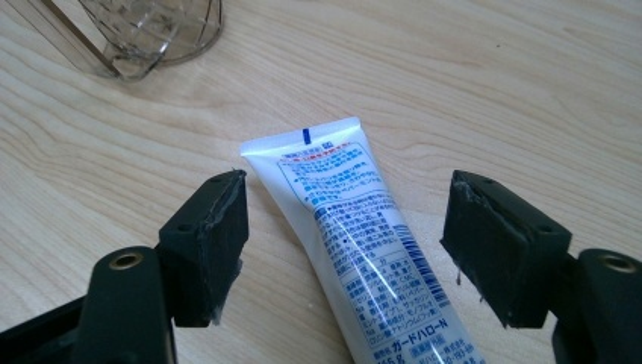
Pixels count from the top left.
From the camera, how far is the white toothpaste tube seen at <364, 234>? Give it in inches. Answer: Roughly 4.7 inches.
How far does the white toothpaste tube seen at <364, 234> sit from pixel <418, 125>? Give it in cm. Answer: About 8.7 centimeters.
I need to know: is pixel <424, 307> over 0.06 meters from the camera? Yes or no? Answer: yes
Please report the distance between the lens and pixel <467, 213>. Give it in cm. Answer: About 8.9 centimeters from the camera.
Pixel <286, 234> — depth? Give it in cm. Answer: Pixel <286, 234> sits about 15.0 centimeters away.
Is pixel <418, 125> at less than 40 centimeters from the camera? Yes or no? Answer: yes
